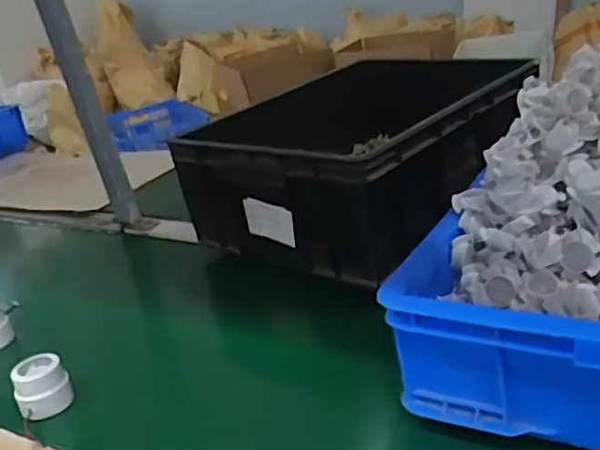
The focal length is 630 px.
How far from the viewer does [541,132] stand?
2.036 ft

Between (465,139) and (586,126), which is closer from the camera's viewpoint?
(586,126)

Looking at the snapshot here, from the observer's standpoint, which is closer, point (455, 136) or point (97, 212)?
point (455, 136)

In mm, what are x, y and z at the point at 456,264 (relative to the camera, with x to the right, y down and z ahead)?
(143, 36, 572)

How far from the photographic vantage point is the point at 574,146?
1.941ft

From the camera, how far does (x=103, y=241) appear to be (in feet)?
3.695

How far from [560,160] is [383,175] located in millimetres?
183

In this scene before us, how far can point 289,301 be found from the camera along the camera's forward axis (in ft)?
2.831

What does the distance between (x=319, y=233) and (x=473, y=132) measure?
259mm

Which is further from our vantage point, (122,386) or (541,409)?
(122,386)

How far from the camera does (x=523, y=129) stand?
63.4 cm

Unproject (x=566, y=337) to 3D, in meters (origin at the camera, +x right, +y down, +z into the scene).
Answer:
(0.179, 0.075, 0.416)

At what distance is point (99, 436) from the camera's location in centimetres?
115.6

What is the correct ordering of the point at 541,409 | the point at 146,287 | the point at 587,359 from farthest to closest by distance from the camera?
1. the point at 146,287
2. the point at 541,409
3. the point at 587,359

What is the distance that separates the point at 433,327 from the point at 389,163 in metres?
0.260

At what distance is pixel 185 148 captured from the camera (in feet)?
2.778

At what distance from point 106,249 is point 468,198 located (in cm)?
72.9

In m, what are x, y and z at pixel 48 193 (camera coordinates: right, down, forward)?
(-0.524, -0.065, 1.329)

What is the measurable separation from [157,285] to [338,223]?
1.675 feet

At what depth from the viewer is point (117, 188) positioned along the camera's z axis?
3.376ft

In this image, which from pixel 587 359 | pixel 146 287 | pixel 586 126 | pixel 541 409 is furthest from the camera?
pixel 146 287

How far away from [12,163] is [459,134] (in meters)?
1.242

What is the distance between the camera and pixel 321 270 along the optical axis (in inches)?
30.44
